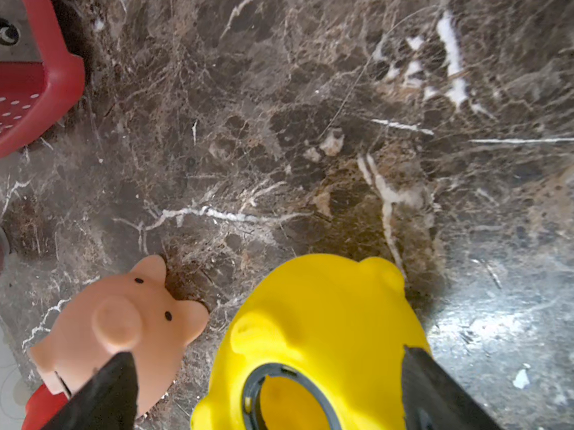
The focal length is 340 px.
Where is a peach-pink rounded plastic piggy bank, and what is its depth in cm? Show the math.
Location: (123, 314)
Endpoints: (76, 295), (168, 387)
Apparent size = √((168 - 76)² + (387 - 295)²) = 130 px
Physical size ≈ 9.8 cm
Depth = focal length × physical size / apparent size = 340 × 9.8 / 130 = 25.6 cm
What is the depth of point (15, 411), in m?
0.712
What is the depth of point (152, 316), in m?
0.262
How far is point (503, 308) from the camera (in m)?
0.169
